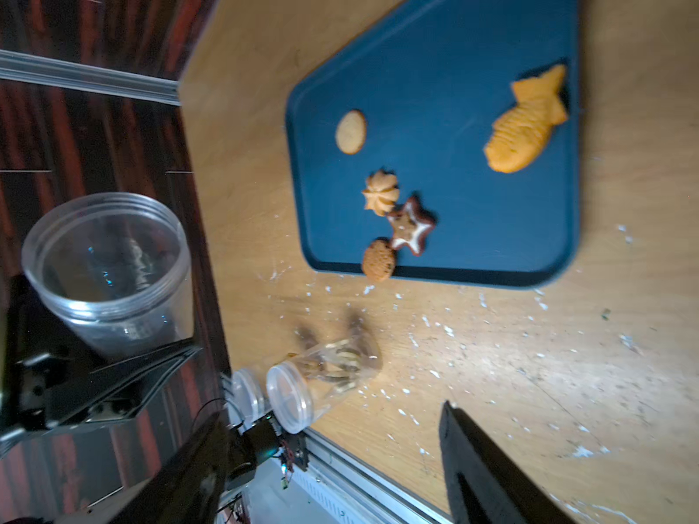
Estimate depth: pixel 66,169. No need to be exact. 24 in from the camera.
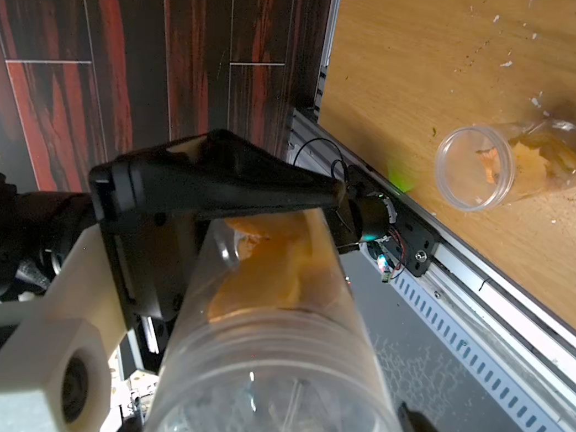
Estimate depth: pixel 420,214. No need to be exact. 20 in from the camera.
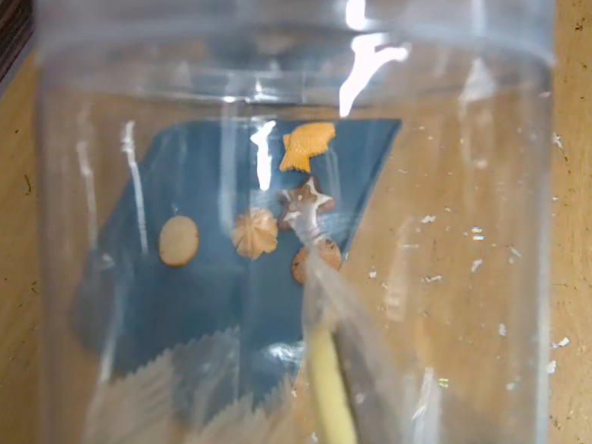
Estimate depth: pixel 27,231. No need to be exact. 19 in from the camera.
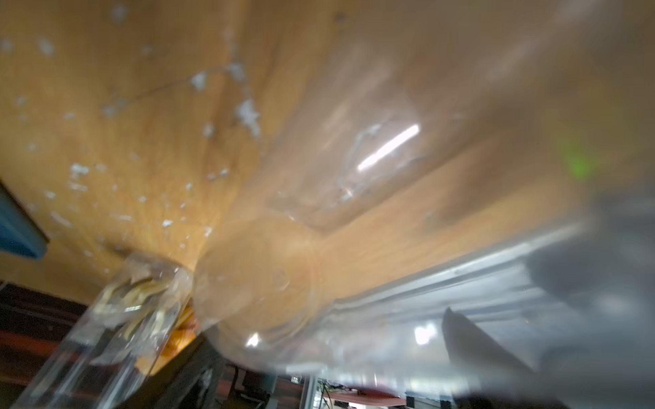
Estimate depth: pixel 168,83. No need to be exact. 3 in from the camera.
